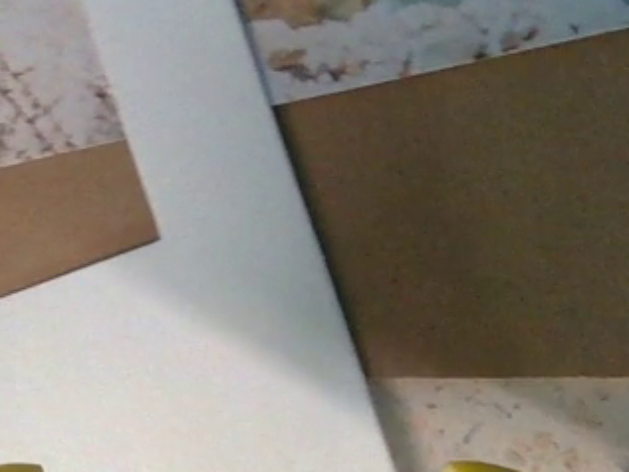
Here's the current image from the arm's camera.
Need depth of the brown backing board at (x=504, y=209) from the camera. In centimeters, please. 10.9 cm
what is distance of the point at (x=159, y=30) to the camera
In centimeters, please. 12.0 cm
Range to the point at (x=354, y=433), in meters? 0.120 m
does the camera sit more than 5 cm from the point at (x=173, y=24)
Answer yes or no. yes
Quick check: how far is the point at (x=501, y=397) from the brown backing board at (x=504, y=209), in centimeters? 2.7 cm
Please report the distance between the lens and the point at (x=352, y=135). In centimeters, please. 11.4 cm
